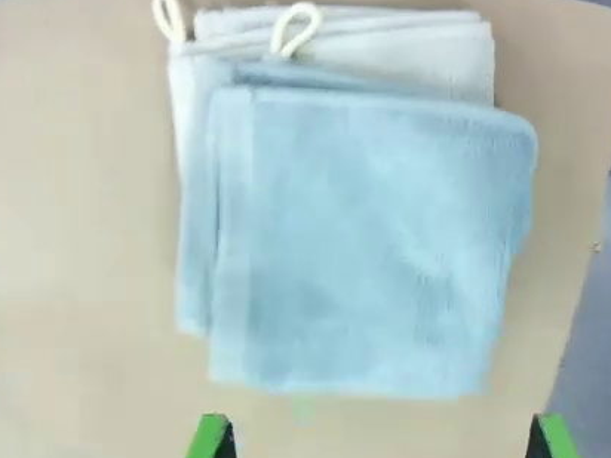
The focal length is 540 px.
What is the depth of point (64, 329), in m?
0.378
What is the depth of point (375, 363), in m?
0.287
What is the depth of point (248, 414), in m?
0.397
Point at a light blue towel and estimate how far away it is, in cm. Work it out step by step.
Pixel: (349, 263)
Edges: (340, 390), (367, 92)
Apparent span = √((367 - 340)² + (390 - 92)²) = 299 px
Actual span ≈ 16.0 cm
Depth = focal length × actual span / apparent span = 540 × 16.0 / 299 = 28.9 cm
